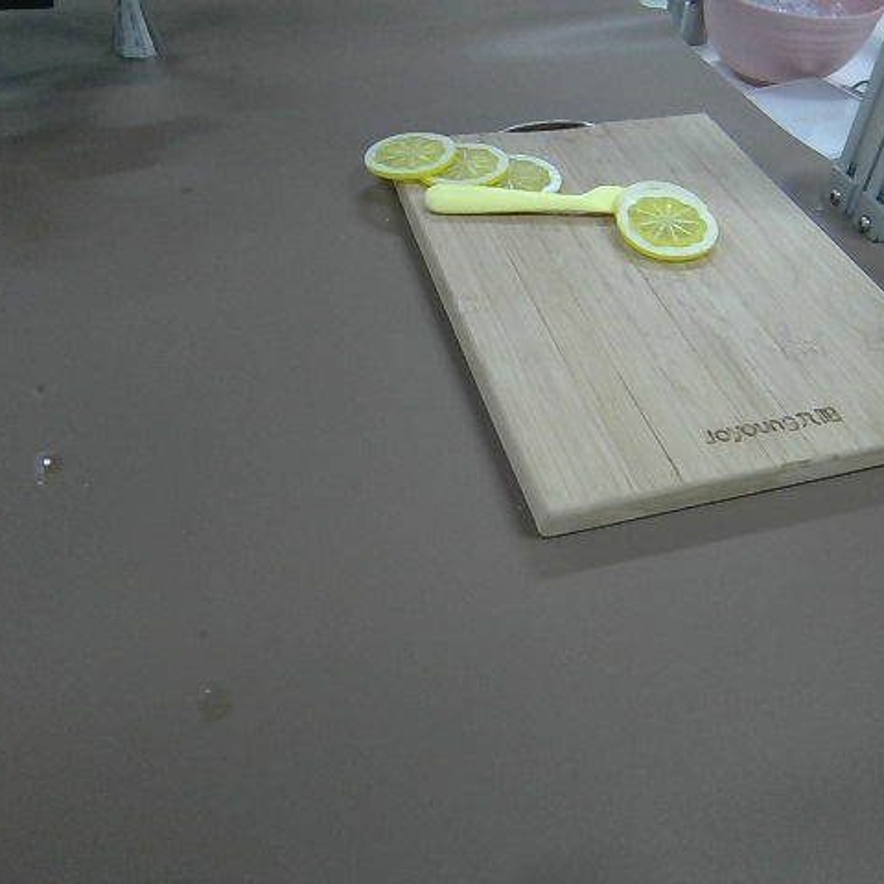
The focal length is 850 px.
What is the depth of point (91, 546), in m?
0.345
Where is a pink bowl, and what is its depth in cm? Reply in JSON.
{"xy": [767, 45], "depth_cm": 88.5}
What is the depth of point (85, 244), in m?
0.492
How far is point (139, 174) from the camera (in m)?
0.549
